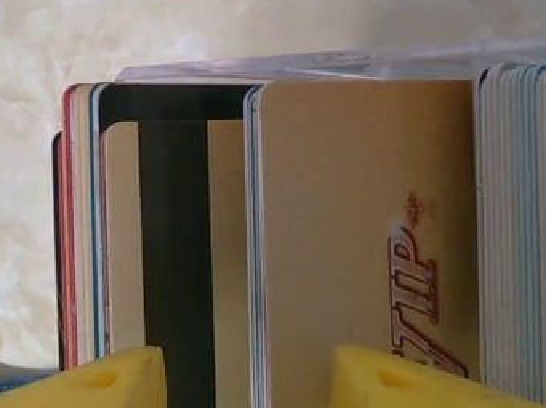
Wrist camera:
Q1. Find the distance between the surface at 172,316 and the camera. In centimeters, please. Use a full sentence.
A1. From the viewpoint of this photo, the surface at 172,316 is 9.6 centimeters away.

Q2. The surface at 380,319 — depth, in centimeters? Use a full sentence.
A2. The z-distance from the camera to the surface at 380,319 is 9.8 centimeters.

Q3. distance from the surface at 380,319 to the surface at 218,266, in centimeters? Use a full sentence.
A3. Measured in 3D, the distance from the surface at 380,319 to the surface at 218,266 is 2.6 centimeters.

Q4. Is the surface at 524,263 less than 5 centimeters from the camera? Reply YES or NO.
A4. NO

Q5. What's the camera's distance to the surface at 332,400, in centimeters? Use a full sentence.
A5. The camera sees the surface at 332,400 at a depth of 9.6 centimeters.

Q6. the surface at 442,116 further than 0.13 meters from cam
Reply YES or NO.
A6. NO

